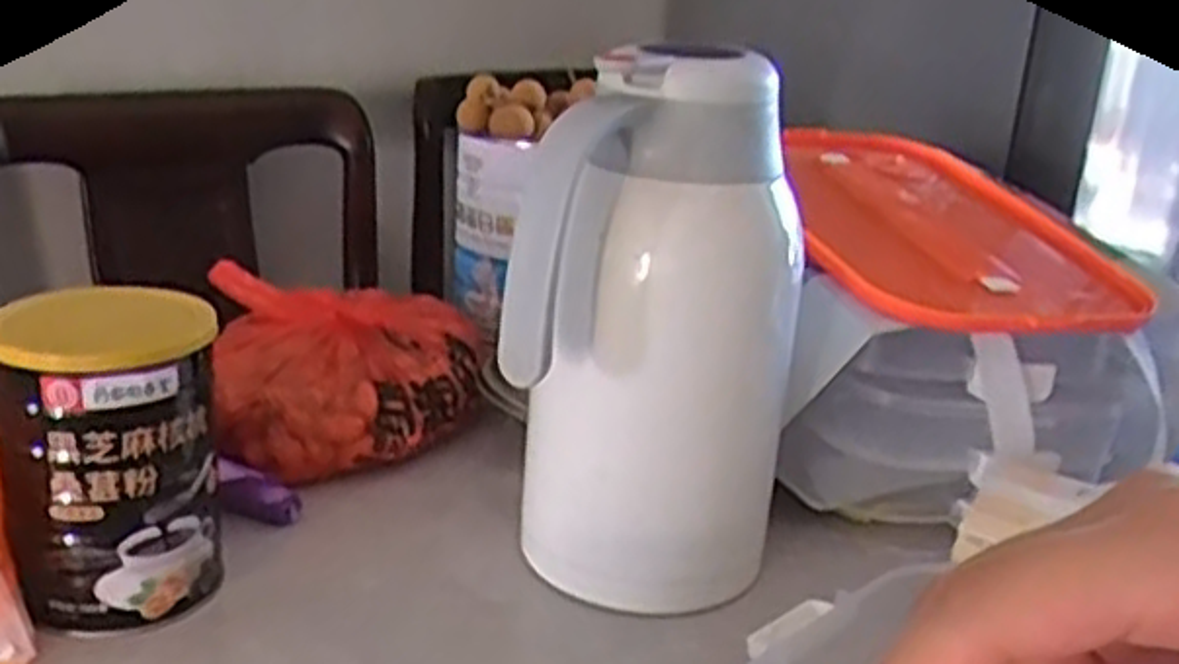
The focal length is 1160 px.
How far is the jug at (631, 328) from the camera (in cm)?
55.0
